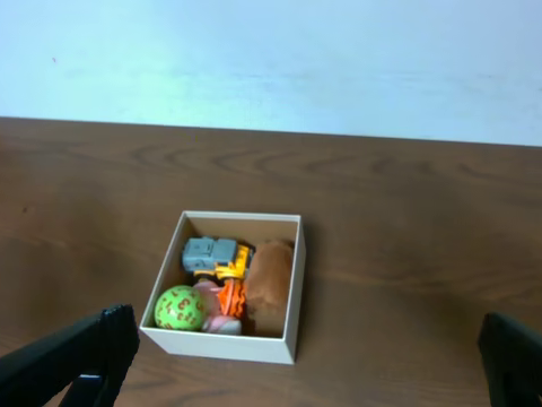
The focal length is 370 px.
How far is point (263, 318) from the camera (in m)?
0.54
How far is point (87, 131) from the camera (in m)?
0.89
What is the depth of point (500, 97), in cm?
67.8
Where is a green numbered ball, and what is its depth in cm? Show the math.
Position in the image: (178, 305)
Endpoints: (155, 308), (204, 308)
Span in the image = 204 - 155 = 49 px
True span ≈ 6.2 cm
Distance = focal length · true span / span in the image = 370 · 6.2 / 49 = 46.8 cm
